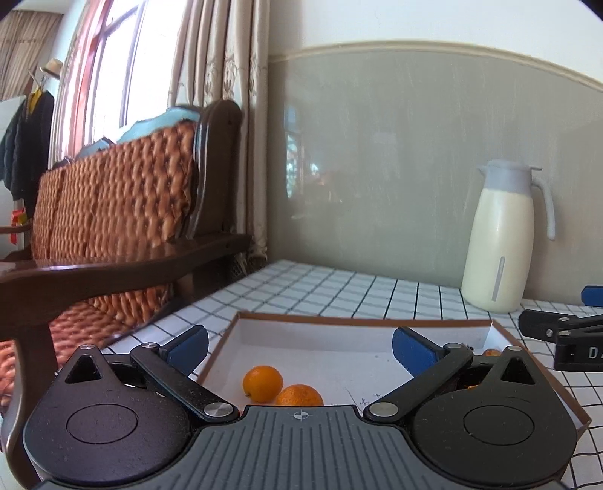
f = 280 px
What is the depth value of the point at (419, 267)?
(1) 342 millimetres
(2) 619 millimetres
(3) 1122 millimetres
(4) 188 millimetres
(2)
From the camera, how far is the shallow white tray located at (358, 323)?
(1) 2548 millimetres
(2) 1279 millimetres
(3) 642 millimetres
(4) 323 millimetres
(4)
In terms of distance to the camera, which is greater: the point at (282, 84) or the point at (528, 141)?
(1) the point at (528, 141)
(2) the point at (282, 84)
(2)
